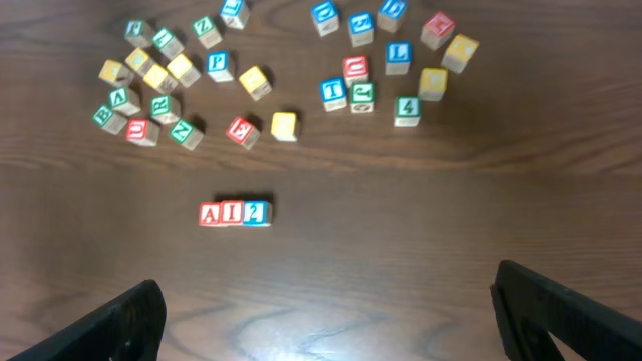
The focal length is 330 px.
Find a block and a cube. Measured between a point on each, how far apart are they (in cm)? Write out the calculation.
Block: pixel (253, 79), depth ≈ 45.6 cm
Cube: pixel (462, 49), depth ≈ 41.9 cm
Offset in the image plane ≈ 28.0 cm
Depth offset = 45.6 − 41.9 = 3.7 cm
Straight-line distance = √(offset in the image plane² + depth offset²) = √(28.0² + 3.7²) = 28.2 cm
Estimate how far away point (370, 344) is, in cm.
39.3
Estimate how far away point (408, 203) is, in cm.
42.0
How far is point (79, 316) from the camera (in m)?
0.453
